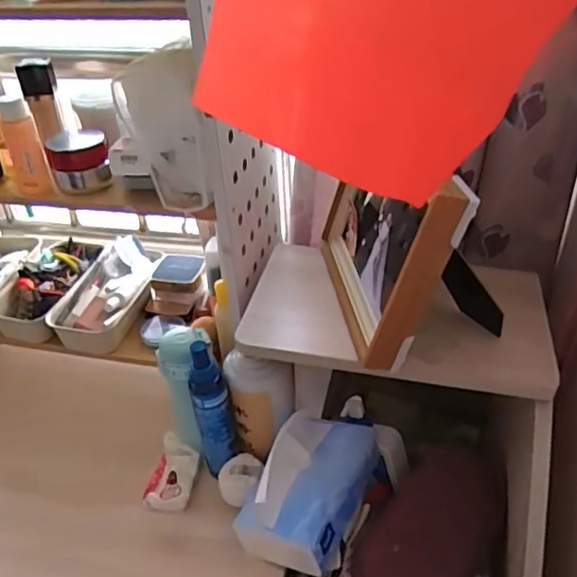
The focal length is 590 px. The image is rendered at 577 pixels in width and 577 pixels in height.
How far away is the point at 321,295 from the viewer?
692 mm

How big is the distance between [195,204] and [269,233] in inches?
7.23

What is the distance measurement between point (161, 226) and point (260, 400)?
1.828 ft

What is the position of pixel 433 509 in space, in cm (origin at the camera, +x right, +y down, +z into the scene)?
(15.5, 23.6, 62.8)

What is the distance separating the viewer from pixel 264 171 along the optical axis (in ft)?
2.45

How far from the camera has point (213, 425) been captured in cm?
67.1

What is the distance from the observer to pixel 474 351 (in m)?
0.61

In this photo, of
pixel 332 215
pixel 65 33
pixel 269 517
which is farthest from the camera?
pixel 65 33

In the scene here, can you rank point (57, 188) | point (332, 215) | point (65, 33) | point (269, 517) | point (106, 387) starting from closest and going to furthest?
1. point (269, 517)
2. point (57, 188)
3. point (332, 215)
4. point (65, 33)
5. point (106, 387)

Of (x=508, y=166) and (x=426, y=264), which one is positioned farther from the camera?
(x=508, y=166)

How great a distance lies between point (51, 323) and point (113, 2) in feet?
1.38

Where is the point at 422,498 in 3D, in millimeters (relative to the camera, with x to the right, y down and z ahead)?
(145, 228, 636)

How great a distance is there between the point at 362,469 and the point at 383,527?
0.207ft

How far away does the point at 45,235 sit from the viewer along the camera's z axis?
1084 millimetres

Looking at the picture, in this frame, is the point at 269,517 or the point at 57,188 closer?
the point at 269,517

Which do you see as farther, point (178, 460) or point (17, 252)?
point (17, 252)

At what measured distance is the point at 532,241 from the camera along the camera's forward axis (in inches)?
31.06

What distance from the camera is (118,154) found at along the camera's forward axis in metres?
0.63

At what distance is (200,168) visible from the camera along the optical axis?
2.014 ft

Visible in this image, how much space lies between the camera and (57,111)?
29.31 inches

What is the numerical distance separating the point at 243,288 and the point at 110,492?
30.8cm

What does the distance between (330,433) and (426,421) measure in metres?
0.44

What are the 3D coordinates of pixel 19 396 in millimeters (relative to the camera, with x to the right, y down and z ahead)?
(-413, 166, 902)
